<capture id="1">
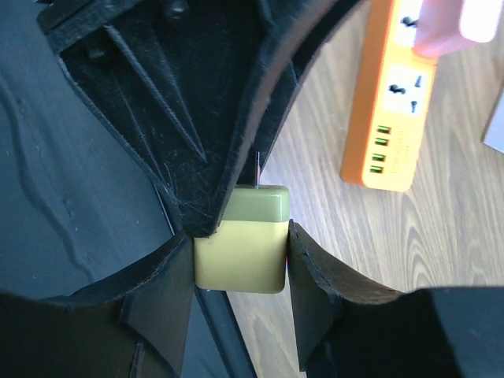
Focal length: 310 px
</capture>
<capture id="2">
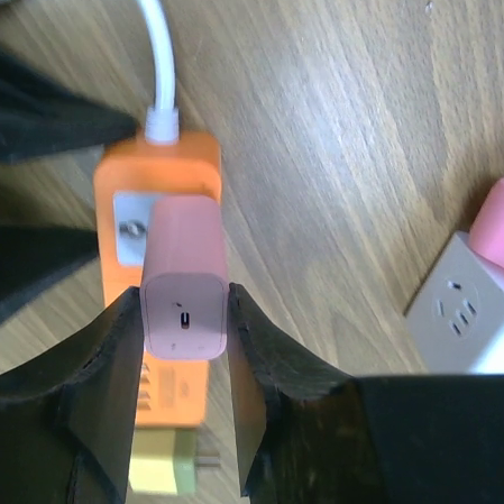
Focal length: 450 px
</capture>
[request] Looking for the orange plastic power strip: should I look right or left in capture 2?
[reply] left
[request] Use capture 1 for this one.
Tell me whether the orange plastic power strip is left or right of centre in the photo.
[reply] right
